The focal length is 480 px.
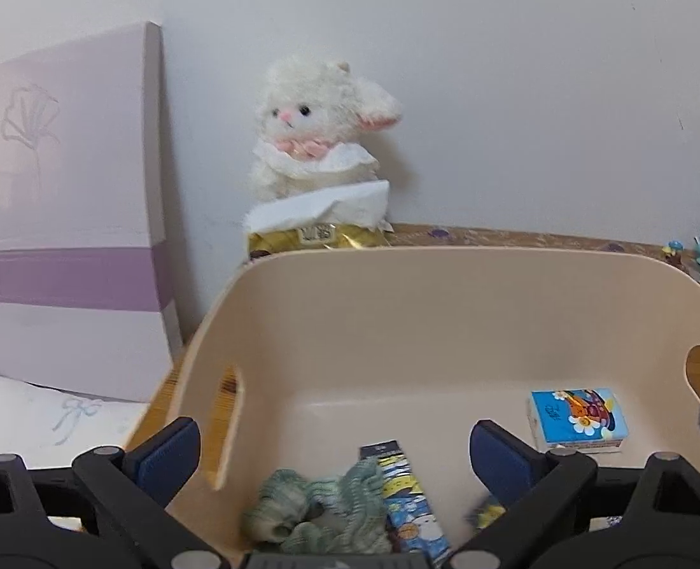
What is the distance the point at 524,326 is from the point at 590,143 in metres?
0.37

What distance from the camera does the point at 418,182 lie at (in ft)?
1.98

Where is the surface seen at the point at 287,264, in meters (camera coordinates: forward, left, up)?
(0.284, 0.037, 0.012)

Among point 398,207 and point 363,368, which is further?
point 398,207

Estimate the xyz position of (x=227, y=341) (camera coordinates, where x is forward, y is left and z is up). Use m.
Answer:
(0.242, 0.064, -0.029)

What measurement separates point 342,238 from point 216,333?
0.726 feet

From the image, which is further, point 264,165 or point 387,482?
point 264,165

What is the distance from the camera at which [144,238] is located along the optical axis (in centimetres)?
57.0

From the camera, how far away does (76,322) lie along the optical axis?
62.7 centimetres

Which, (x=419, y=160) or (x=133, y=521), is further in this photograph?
(x=419, y=160)

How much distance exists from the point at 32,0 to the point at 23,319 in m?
0.51

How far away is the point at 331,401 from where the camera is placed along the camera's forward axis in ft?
1.08

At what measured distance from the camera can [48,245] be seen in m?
0.59

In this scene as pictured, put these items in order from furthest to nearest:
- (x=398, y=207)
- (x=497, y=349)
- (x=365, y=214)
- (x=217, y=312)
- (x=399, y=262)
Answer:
(x=398, y=207), (x=365, y=214), (x=497, y=349), (x=399, y=262), (x=217, y=312)

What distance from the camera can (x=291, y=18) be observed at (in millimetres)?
512

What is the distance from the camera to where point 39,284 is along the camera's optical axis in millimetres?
611

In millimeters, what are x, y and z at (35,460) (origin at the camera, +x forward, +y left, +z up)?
(570, 477, -261)

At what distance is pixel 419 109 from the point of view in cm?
55.5

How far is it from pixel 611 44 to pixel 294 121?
0.41m

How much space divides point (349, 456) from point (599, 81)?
530 mm

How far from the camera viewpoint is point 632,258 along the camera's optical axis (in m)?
0.28

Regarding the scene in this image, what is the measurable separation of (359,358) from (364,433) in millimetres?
51

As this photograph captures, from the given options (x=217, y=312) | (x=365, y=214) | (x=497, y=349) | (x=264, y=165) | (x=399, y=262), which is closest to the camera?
(x=217, y=312)
